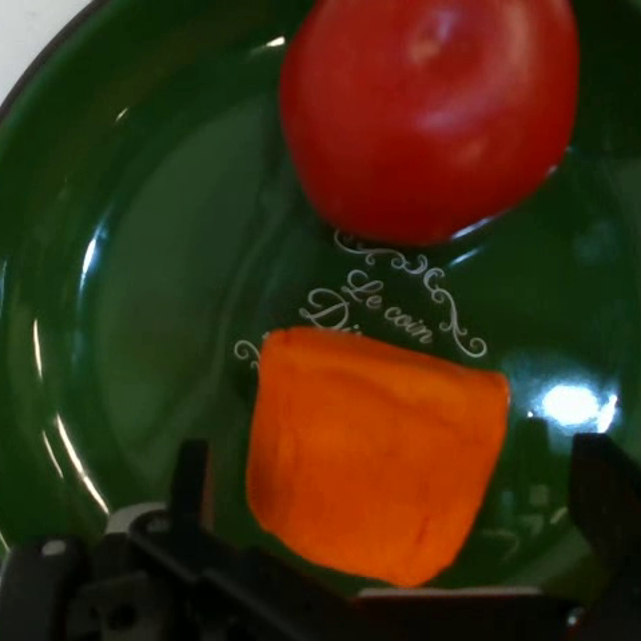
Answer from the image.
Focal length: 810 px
Quick check: the orange block at x=371, y=460 wider than 10 cm? Reply YES or NO.

NO

how far is the green plate at x=78, y=349 from the tomato at x=428, y=115 in real life
Report lengths in cm. Answer in a sentence.

The distance from the tomato at x=428, y=115 to the green plate at x=78, y=349 is 12.7 cm.

Please report the distance between the lens and the orange block at x=371, y=460. Report lengths in cm. Answer in a sentence.

Relative to the camera, the orange block at x=371, y=460 sits at a depth of 17.5 cm.

